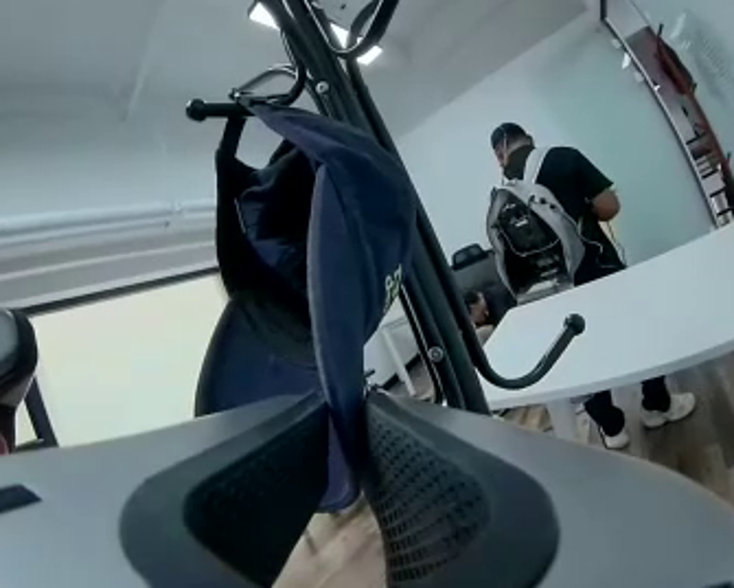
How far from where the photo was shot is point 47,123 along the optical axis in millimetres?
1480

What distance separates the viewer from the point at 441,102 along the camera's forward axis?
3.07m

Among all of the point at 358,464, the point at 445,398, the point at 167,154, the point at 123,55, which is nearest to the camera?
the point at 358,464

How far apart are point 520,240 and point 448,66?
8.842ft

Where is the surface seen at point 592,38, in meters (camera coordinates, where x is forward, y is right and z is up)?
(2.100, 2.094, 2.162)

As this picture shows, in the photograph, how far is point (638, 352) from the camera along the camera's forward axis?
18.20 inches

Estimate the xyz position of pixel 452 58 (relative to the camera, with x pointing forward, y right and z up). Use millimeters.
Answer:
(2850, 941, 2406)

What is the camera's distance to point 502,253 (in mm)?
1357

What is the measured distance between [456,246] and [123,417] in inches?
131.46

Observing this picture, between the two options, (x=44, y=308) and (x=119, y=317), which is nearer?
(x=44, y=308)

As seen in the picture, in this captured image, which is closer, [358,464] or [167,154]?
[358,464]

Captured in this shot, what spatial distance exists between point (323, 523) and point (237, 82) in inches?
133.25

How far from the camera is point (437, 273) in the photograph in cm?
26.7

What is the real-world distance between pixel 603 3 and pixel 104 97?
414.6cm

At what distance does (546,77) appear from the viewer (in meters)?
2.45

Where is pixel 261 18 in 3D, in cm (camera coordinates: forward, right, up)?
(148.6, -61.9, 162.5)

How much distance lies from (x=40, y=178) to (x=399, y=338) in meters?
3.22

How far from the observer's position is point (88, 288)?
6.050 ft

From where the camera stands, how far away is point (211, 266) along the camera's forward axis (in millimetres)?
2616

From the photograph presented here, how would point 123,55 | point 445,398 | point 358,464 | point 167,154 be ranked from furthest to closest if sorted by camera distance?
point 167,154 > point 123,55 > point 445,398 > point 358,464

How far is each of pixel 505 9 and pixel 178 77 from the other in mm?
3125

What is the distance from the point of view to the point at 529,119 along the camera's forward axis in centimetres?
266.8

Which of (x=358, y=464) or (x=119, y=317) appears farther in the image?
(x=119, y=317)
